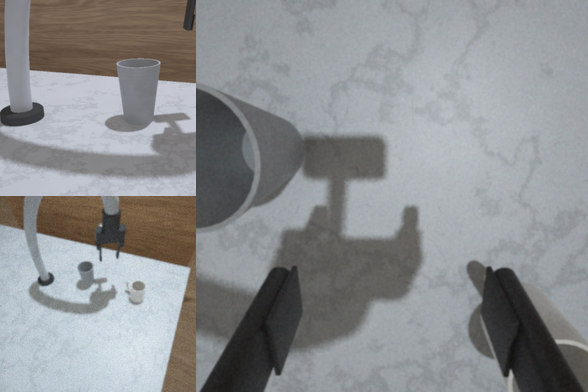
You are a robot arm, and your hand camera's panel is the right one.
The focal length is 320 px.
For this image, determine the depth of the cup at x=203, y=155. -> 23.1 cm.
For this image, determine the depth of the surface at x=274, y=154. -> 19.0 cm.
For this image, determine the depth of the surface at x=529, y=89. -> 26.1 cm.
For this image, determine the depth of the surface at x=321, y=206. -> 28.6 cm.
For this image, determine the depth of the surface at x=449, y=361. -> 31.0 cm.
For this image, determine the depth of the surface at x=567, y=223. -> 28.0 cm.
